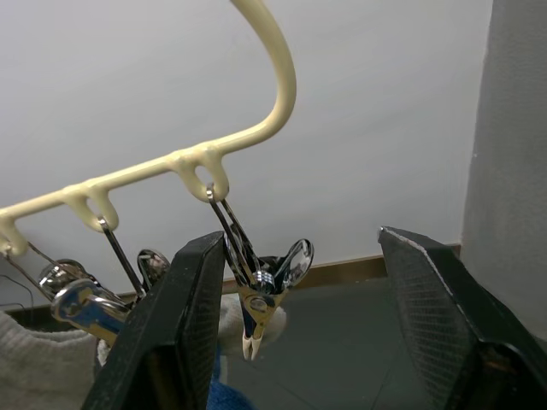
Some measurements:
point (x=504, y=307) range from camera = 0.064 meters.
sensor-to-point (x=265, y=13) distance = 0.099 meters.
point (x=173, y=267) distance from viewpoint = 0.078 meters.
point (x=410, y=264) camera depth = 0.086 meters.
